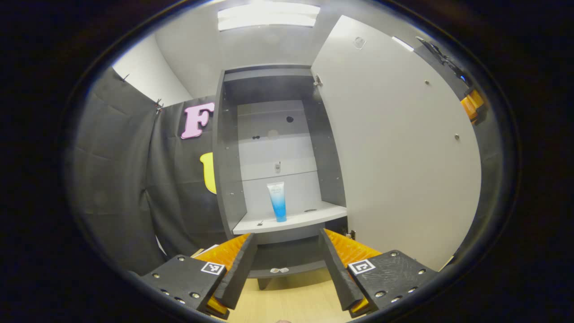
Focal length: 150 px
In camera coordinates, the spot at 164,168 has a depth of 0.80 m.
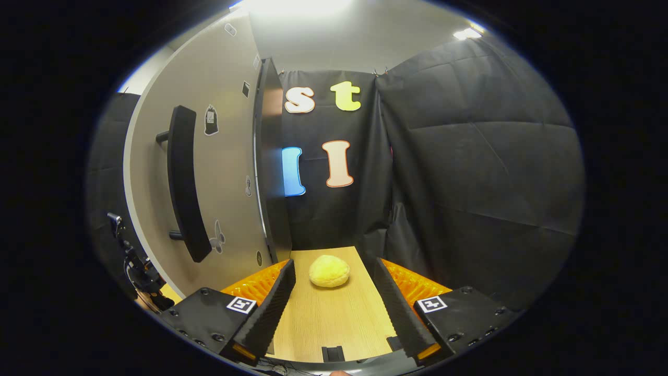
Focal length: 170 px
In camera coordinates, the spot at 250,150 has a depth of 0.34 m.
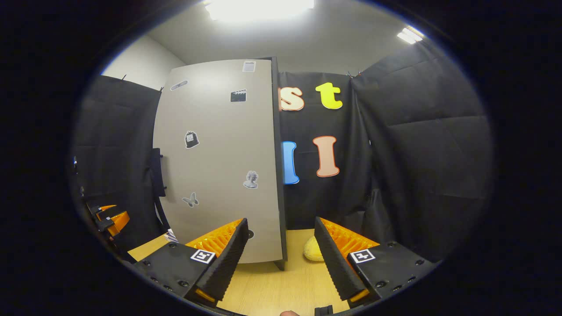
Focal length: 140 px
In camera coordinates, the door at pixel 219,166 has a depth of 0.35 m.
